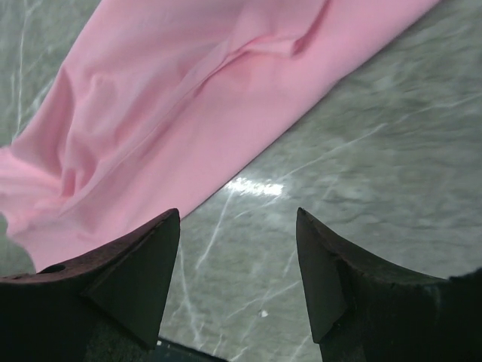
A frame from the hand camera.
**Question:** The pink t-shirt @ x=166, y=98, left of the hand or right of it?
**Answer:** left

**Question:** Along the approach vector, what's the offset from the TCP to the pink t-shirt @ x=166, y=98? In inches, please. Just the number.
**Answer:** 6.0

